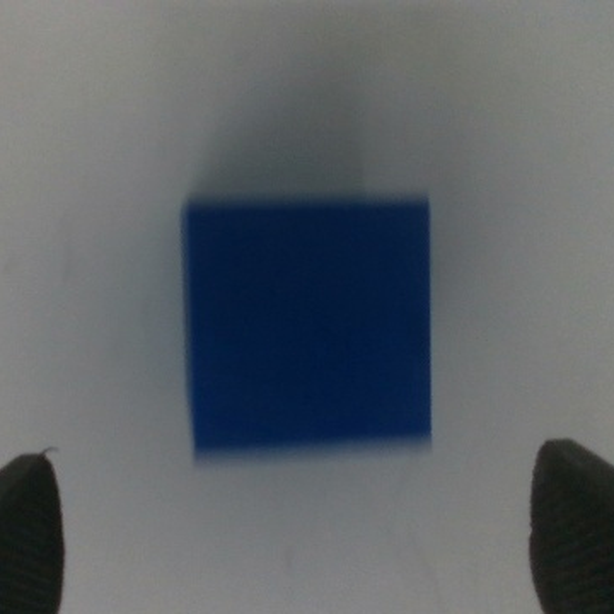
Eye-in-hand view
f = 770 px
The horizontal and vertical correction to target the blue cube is 0 centimeters to the right and 1 centimeter up.
